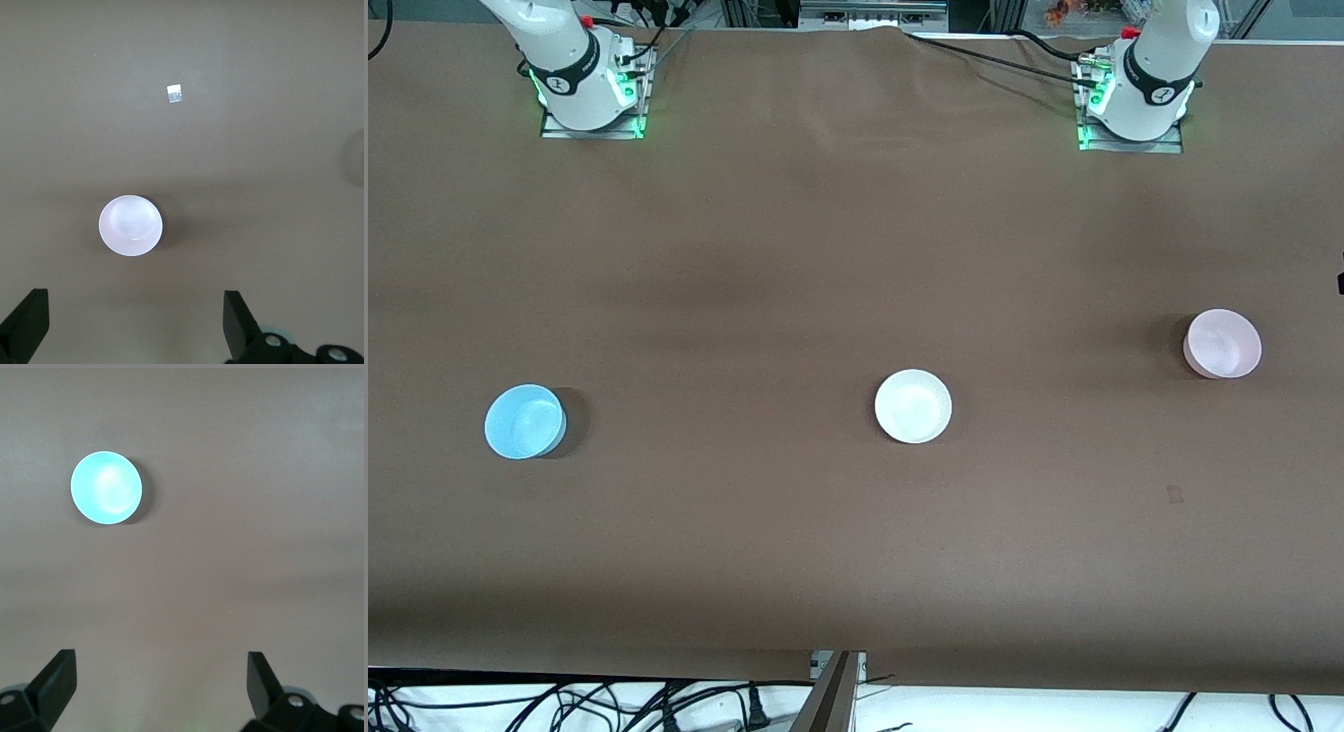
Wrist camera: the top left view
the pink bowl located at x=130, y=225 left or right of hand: left
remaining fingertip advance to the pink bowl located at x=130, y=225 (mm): 434
